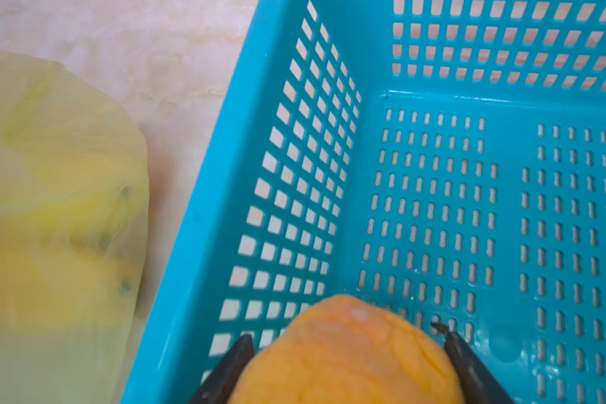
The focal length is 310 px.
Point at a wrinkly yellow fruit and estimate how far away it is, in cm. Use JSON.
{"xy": [350, 392], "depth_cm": 6.3}
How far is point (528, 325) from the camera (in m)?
0.17
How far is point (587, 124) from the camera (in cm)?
19.5
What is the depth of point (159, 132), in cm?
24.8
